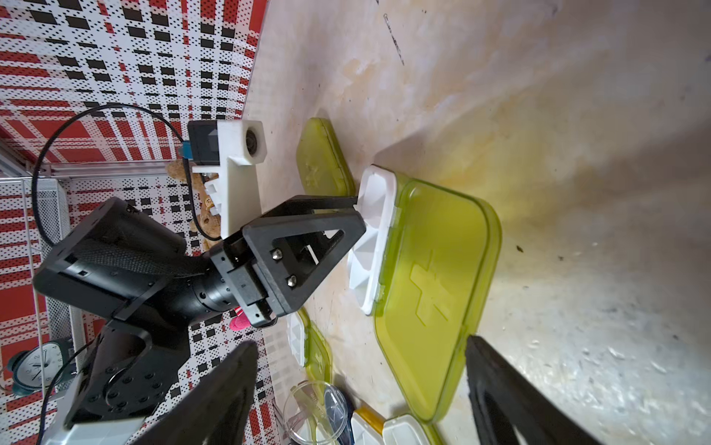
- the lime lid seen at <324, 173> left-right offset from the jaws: 4 centimetres left
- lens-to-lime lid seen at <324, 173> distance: 25 centimetres
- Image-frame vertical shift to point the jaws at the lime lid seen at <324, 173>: up
